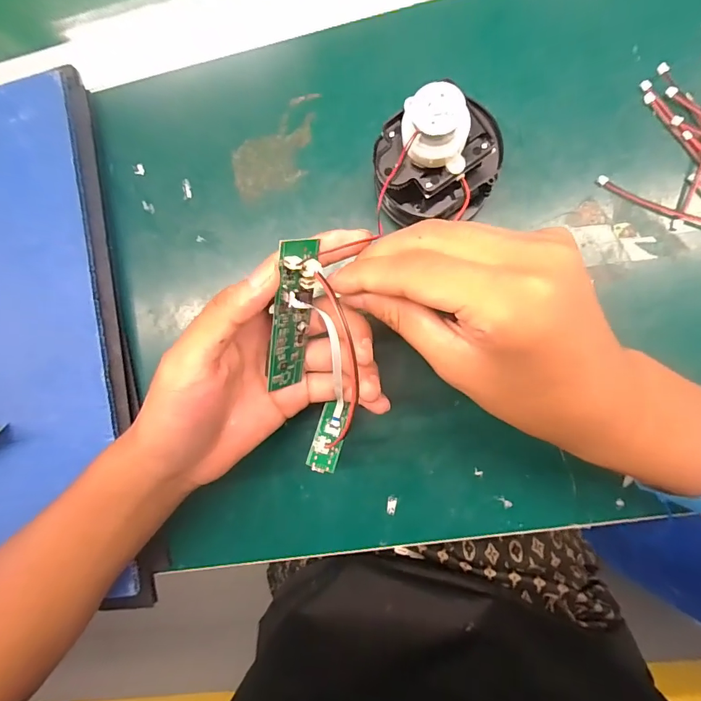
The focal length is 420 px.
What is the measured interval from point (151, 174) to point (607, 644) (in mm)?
525

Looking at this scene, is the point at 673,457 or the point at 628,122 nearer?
the point at 673,457

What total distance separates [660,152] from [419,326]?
0.671ft

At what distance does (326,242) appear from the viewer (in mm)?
193

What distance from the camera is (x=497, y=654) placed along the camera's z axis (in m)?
0.305

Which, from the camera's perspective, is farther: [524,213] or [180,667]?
[180,667]

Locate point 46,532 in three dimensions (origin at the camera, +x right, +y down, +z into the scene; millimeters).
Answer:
(-166, 99, 229)

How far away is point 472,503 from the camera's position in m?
0.268

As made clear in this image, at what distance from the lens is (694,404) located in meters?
0.190

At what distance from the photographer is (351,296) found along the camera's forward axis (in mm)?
189

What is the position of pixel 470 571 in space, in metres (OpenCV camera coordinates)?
(0.108, 0.198, 0.382)

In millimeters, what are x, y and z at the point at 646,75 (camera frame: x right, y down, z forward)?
(179, -167, 248)

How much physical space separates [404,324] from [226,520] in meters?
0.196

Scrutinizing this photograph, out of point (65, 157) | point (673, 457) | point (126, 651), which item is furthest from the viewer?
point (126, 651)

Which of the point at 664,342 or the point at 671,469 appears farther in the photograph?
the point at 664,342

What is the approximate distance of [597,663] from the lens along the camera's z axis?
0.326 m

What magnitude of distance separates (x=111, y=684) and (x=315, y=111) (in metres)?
1.495

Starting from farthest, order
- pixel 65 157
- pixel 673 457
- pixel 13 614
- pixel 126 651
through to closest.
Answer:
pixel 126 651 → pixel 65 157 → pixel 13 614 → pixel 673 457

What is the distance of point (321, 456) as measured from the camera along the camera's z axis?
24.1cm

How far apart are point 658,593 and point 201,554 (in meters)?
0.723

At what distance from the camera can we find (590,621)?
0.386 m

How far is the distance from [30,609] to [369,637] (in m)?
0.224

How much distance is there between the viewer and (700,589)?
1.960ft
